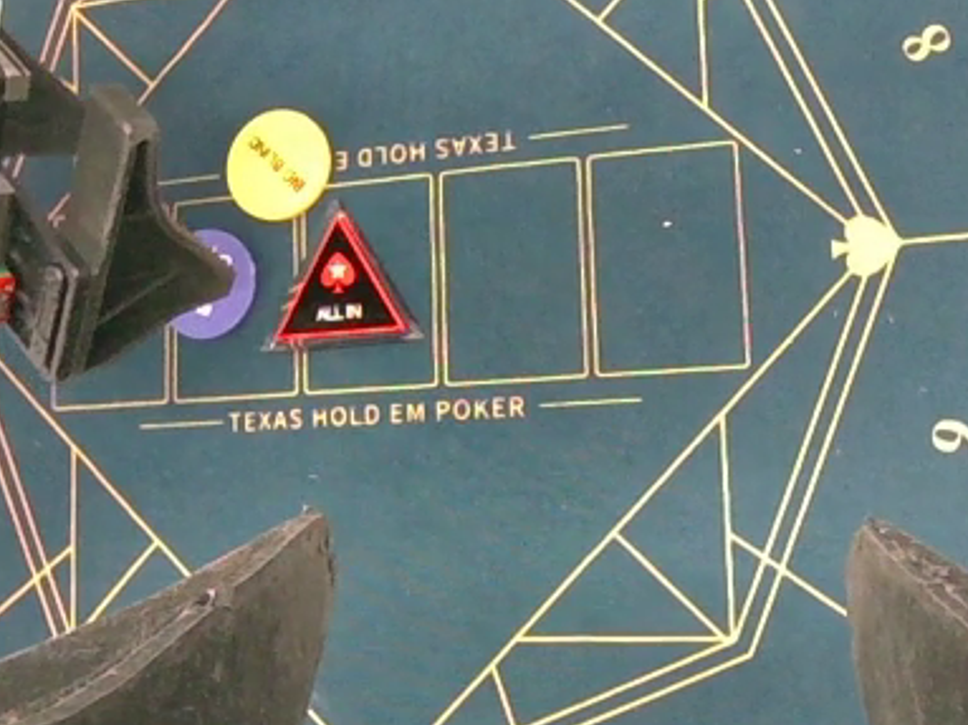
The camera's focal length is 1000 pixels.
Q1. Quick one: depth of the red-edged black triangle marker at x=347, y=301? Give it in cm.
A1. 41

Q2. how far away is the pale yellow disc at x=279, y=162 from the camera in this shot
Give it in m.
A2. 0.43

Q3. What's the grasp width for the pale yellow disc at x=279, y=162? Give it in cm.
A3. 5

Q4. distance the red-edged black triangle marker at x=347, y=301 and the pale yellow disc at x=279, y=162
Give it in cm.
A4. 7

